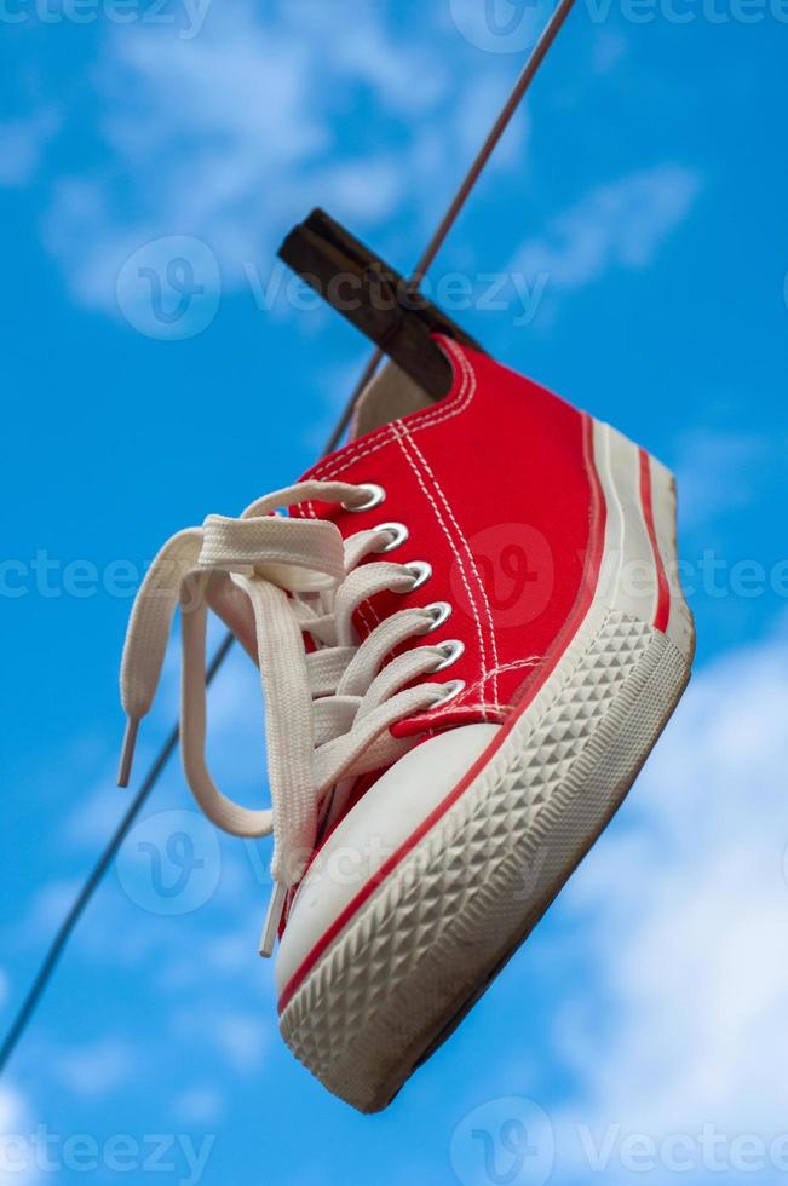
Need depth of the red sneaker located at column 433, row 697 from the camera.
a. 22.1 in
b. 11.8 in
a
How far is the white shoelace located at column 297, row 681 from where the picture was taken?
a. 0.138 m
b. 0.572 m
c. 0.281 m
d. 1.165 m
b
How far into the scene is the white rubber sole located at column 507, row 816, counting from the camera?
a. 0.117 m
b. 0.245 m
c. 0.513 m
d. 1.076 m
c
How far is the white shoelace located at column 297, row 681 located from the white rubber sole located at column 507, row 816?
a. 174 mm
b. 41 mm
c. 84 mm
c
